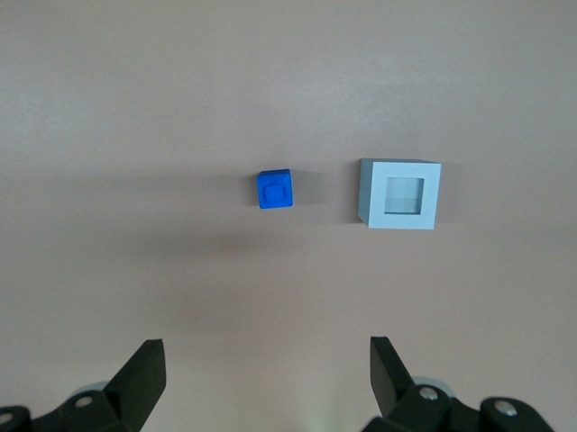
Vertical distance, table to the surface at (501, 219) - 0.000 m
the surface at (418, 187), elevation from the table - 0.070 m
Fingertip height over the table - 0.399 m
